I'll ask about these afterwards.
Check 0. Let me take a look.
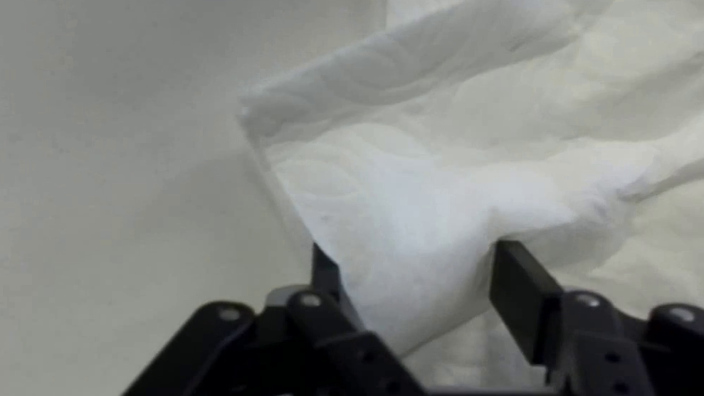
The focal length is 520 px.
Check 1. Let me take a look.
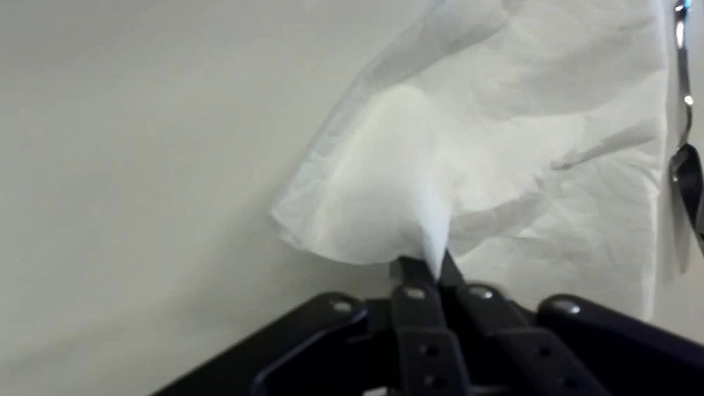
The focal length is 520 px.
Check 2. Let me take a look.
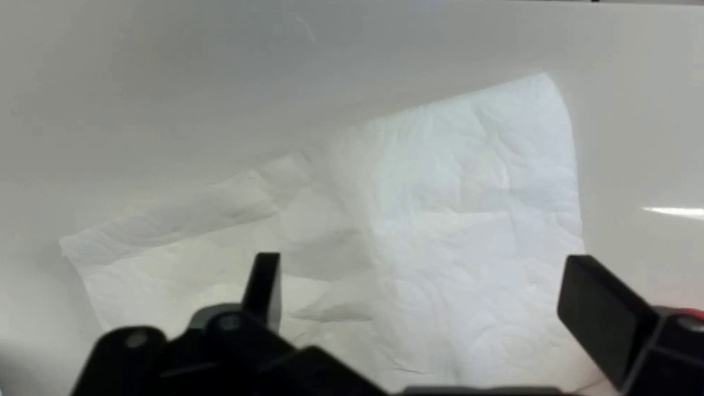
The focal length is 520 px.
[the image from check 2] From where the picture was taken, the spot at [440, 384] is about 30.1 cm away.
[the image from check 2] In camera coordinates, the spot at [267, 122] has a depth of 27.9 cm.
